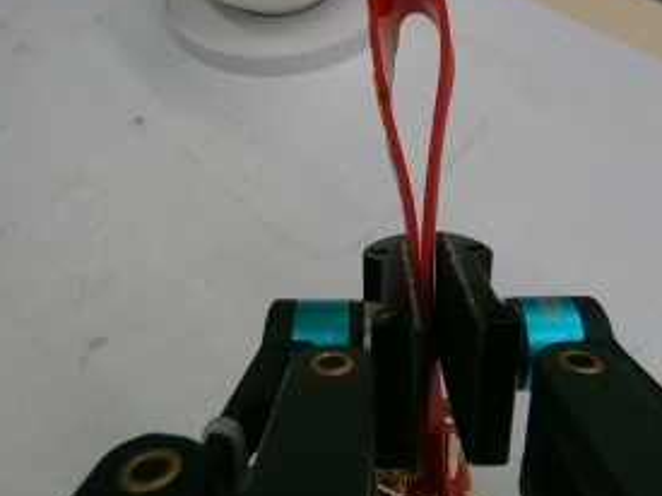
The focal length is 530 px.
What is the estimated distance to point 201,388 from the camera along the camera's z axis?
236mm

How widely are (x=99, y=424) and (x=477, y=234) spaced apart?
19.5 centimetres

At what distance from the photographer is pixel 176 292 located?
0.263 metres

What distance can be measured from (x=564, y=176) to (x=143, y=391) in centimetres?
23.5

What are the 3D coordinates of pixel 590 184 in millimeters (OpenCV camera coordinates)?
(138, -34, 269)

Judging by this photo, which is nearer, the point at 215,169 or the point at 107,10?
the point at 215,169

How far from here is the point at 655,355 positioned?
220 mm

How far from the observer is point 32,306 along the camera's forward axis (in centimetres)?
26.8

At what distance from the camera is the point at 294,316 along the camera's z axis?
88 millimetres

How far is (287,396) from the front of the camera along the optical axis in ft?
0.207

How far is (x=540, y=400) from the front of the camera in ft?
0.221

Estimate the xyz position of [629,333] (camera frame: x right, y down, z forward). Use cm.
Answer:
(13.5, 3.9, 22.6)

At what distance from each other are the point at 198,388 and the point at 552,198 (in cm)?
19.9

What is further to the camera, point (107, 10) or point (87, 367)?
point (107, 10)

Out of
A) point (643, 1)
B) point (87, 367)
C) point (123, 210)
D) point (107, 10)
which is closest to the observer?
point (87, 367)

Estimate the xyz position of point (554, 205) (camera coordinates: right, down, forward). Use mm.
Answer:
(117, -22, 265)

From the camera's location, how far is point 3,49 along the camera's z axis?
0.384 m

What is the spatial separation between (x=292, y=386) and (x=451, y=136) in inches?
10.08

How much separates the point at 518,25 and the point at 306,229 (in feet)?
0.665

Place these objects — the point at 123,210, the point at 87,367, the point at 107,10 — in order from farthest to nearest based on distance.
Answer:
the point at 107,10, the point at 123,210, the point at 87,367

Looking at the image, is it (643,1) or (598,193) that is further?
(643,1)

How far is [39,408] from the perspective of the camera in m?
0.239

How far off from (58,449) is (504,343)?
219 mm
